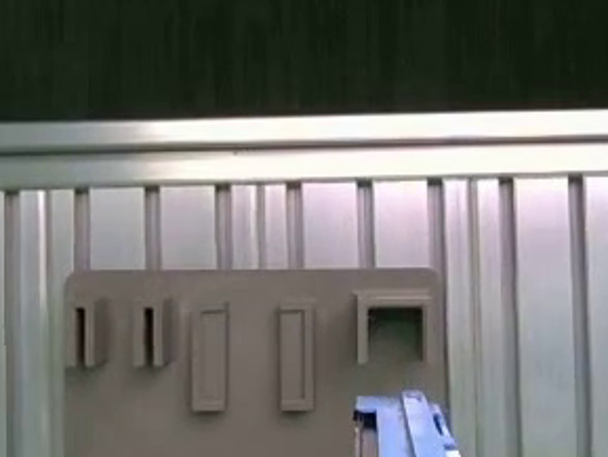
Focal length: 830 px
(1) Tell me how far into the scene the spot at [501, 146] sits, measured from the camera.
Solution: The depth is 462 mm.
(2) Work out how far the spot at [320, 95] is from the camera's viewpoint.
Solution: It's 1289 mm away.
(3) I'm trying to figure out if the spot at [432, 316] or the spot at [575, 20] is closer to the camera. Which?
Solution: The spot at [432, 316] is nearer the lens.
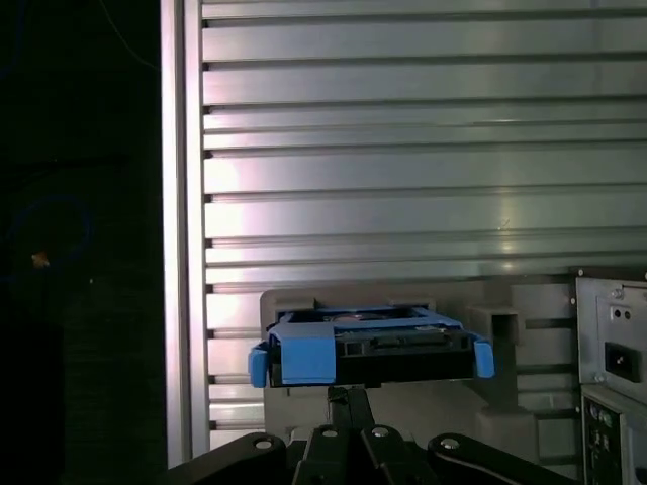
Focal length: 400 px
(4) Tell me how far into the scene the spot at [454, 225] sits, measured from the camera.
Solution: The depth is 353 mm.
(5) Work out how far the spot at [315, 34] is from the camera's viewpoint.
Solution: It's 357 mm away.
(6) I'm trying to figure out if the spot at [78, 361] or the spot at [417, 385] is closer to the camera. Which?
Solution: The spot at [417, 385] is nearer the lens.
